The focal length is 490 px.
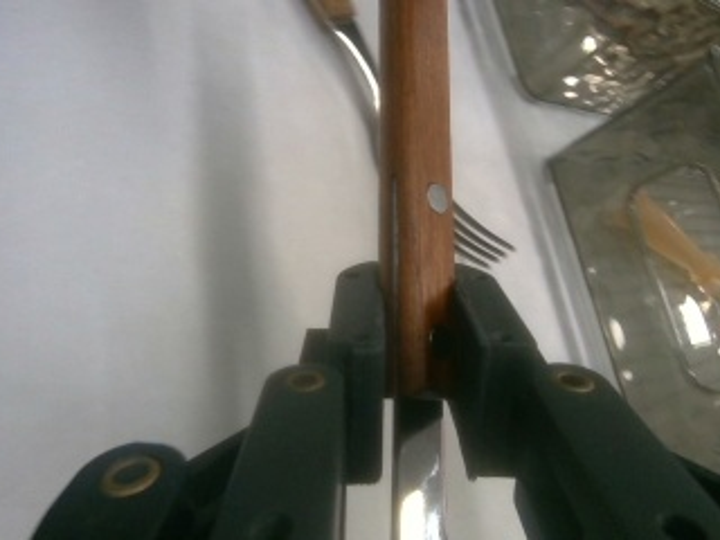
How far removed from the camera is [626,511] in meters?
0.046

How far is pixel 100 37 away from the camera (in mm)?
138

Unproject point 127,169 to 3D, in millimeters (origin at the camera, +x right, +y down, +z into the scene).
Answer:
(-62, -27, 130)

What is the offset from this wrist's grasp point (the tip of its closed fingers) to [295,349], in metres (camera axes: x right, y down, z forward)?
(-0.029, 0.016, 0.027)

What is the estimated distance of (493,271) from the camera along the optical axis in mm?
190

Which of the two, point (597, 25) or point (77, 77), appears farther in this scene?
point (597, 25)

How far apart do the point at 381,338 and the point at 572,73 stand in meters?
0.204

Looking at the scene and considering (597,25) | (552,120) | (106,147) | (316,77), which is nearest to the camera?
(106,147)

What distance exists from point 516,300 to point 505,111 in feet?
0.308

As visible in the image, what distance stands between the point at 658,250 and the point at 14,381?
8.19 inches

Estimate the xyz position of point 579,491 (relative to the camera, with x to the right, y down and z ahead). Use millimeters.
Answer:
(24, 24, 52)

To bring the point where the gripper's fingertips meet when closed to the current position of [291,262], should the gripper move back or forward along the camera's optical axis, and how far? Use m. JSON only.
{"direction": "forward", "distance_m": 0.035}

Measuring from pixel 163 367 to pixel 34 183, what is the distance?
0.177ft

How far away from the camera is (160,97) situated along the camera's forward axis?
0.142 m

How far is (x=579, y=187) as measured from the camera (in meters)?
0.214

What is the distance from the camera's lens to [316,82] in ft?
0.569

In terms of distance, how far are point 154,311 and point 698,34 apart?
0.806ft

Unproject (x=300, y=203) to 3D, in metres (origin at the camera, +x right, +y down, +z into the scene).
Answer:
(-0.019, -0.021, 0.155)

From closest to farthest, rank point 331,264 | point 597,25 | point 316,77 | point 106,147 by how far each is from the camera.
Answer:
point 106,147, point 331,264, point 316,77, point 597,25

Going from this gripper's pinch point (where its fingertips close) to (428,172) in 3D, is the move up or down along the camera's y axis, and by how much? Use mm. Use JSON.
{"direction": "up", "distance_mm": 23}

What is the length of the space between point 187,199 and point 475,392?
0.323ft

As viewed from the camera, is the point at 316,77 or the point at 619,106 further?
the point at 619,106

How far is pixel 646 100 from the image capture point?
18.8 centimetres

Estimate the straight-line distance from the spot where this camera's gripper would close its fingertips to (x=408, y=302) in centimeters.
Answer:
3.1

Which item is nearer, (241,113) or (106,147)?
(106,147)

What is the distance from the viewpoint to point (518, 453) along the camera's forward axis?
0.071m

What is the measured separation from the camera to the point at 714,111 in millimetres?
167
